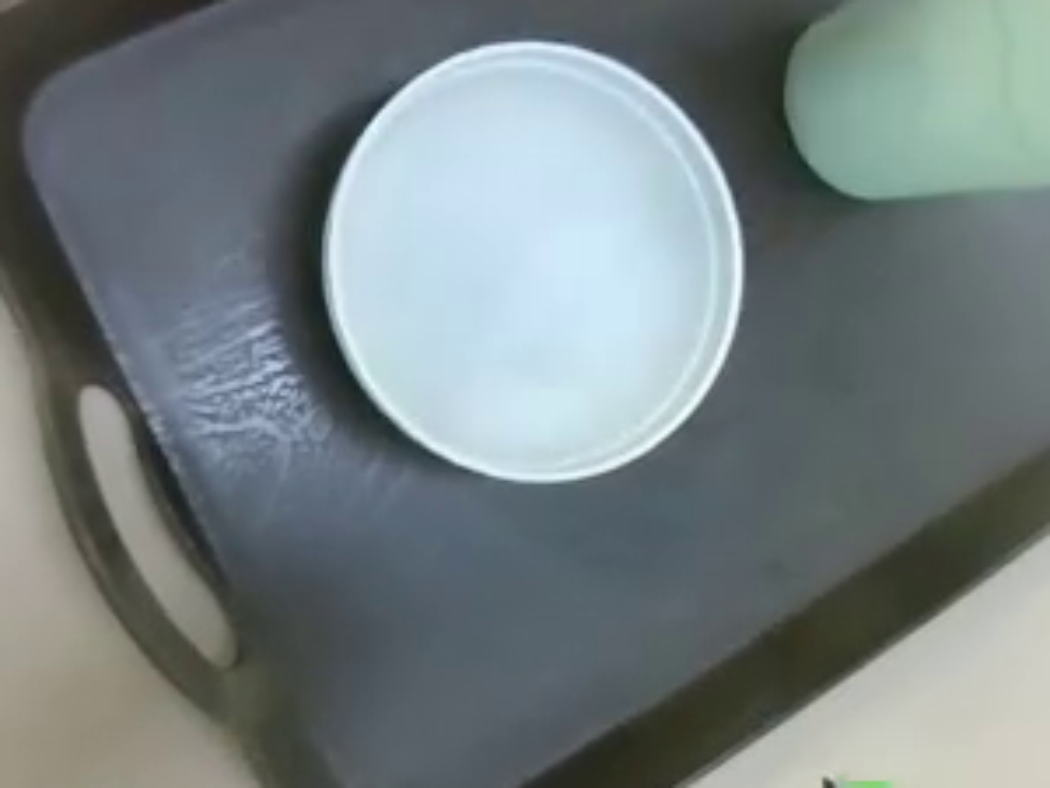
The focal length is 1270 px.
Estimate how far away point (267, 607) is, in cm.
35.5
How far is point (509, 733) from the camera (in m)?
0.386
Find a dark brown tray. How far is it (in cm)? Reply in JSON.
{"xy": [201, 201], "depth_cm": 33.9}
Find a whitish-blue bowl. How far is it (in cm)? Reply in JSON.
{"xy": [533, 257], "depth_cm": 36.0}
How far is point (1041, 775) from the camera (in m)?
0.480
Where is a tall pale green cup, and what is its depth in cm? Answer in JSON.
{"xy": [1044, 26], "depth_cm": 27.9}
